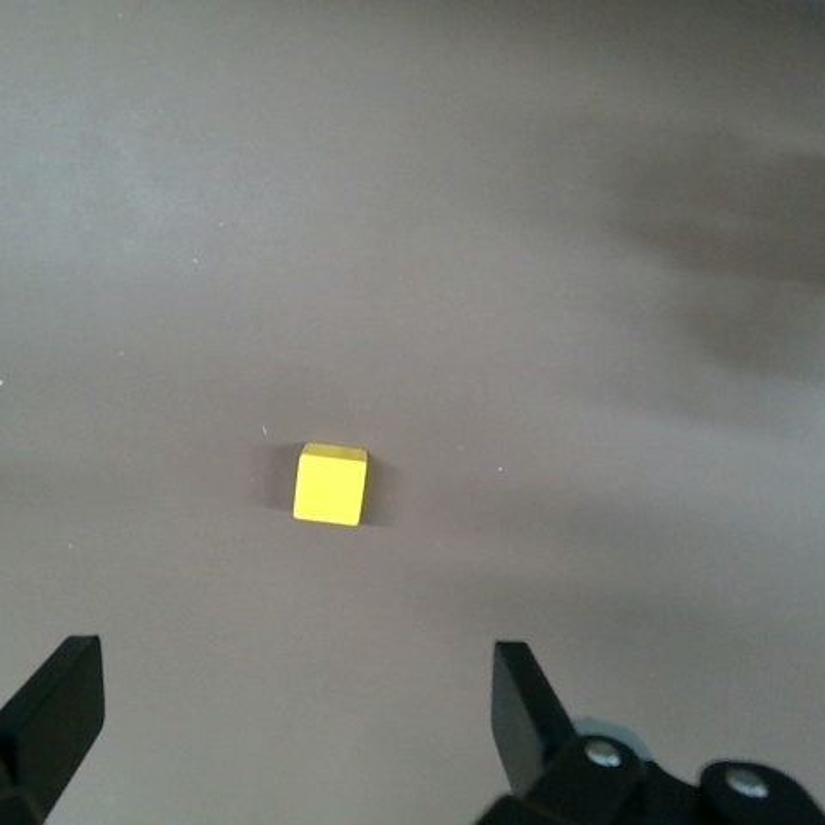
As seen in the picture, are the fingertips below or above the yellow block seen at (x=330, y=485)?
below
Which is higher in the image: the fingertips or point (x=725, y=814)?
the fingertips
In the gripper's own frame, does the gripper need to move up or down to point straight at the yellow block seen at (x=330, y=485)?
down
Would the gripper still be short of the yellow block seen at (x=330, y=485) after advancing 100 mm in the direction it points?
yes
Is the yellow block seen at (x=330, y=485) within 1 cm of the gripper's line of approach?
no
